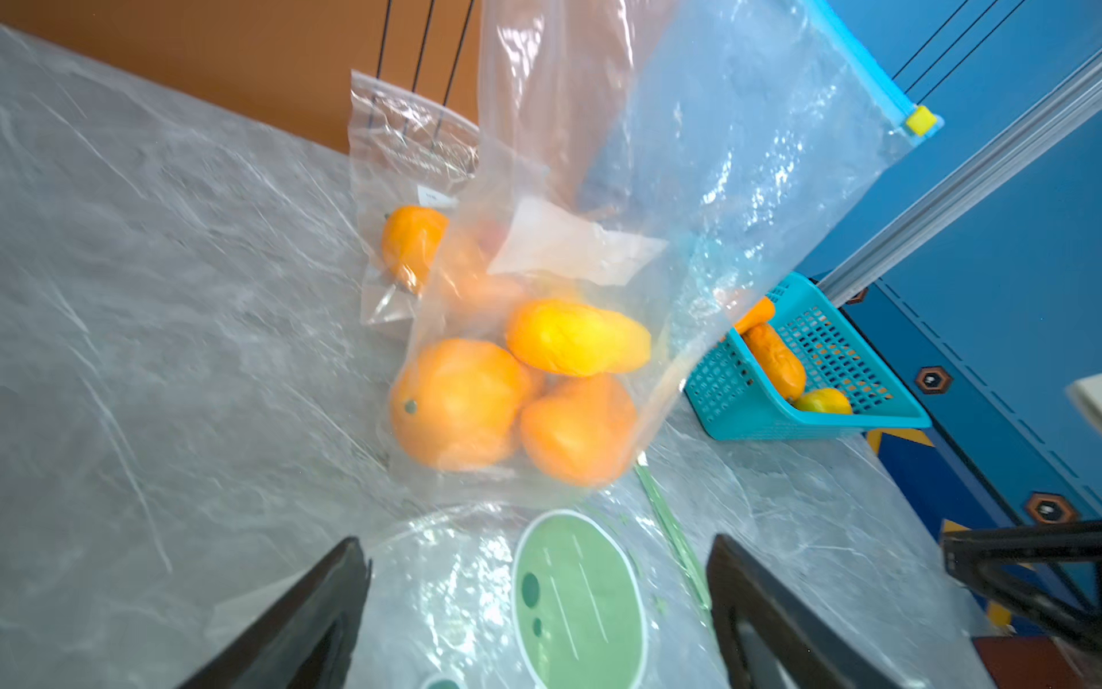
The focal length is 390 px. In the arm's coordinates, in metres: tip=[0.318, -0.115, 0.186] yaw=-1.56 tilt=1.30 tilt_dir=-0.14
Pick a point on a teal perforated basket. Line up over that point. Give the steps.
Teal perforated basket: at (740, 405)
Where the gripper would land: (385, 662)
Gap right in the image ~ 0.285 m
Gap up in the image ~ 0.202 m
Image right, in the arm's axes = (cos(yaw), sin(yaw)) = (cos(-1.56), sin(-1.56)) = (0.011, -1.000)
Image up, in the arm's axes = (-sin(yaw), cos(yaw)) = (1.000, 0.011)
Move = gap right * image right + gap up * image up = 0.285 * (0.011, -1.000) + 0.202 * (1.000, 0.011) = (0.205, -0.283) m
New position = tip + move = (0.318, -0.115) + (0.205, -0.283) = (0.523, -0.398) m
Distance to move = sqrt(0.205**2 + (-0.283)**2) = 0.349 m
Already lined up (within 0.02 m)? 0.349 >= 0.02, so no
